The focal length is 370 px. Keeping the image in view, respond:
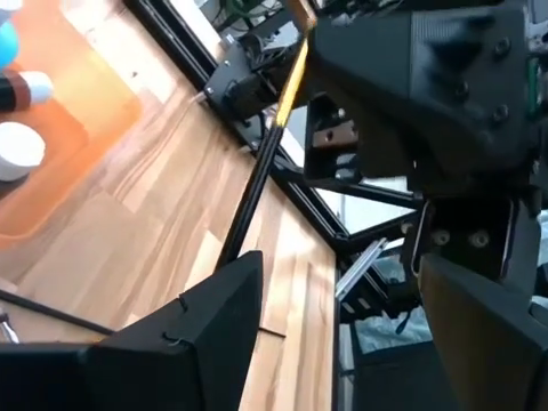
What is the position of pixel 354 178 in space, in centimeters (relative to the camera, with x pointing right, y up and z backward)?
(4.6, 1.5, -21.0)

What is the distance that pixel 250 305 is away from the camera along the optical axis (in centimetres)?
9.1

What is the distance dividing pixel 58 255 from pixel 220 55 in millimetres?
473

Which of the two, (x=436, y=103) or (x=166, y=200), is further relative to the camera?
(x=166, y=200)

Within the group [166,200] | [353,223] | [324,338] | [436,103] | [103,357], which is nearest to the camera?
[103,357]

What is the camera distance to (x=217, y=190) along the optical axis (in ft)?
1.70

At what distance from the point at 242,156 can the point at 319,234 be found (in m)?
0.24

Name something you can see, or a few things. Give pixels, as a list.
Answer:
- brush [265, 160]

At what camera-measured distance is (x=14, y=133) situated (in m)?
0.21

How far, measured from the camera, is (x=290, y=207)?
68.5 cm

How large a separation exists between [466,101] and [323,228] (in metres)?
0.62

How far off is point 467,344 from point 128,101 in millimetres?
361

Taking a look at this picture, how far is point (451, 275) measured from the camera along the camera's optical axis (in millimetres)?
83

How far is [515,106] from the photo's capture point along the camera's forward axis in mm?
120

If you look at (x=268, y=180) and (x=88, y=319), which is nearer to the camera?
(x=88, y=319)

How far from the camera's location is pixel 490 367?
6.6 cm

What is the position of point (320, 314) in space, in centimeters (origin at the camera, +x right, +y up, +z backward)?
(8.0, -18.6, -62.6)

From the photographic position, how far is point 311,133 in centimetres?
22.5
